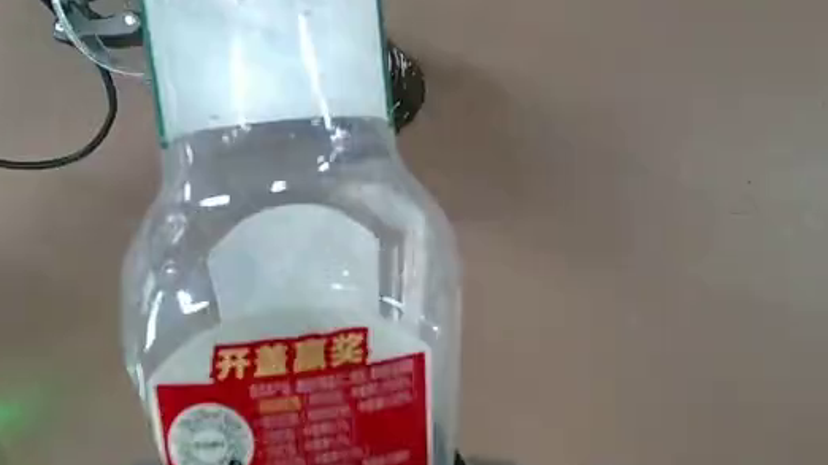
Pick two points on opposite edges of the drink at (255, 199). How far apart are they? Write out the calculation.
Physical span ≈ 5.1 cm
Opposite edges: (154, 199), (435, 199)
Apparent span = 435 − 154 = 281 px
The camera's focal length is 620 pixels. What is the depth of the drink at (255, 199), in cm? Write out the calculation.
Depth = focal length × physical span / apparent span = 620 × 5.1 / 281 = 11.3 cm
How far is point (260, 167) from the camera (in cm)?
10.6
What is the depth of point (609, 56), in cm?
56.1
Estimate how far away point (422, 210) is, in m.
0.113
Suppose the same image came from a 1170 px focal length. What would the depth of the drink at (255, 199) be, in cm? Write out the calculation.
Depth = focal length × physical span / apparent span = 1170 × 5.1 / 281 = 21.2 cm
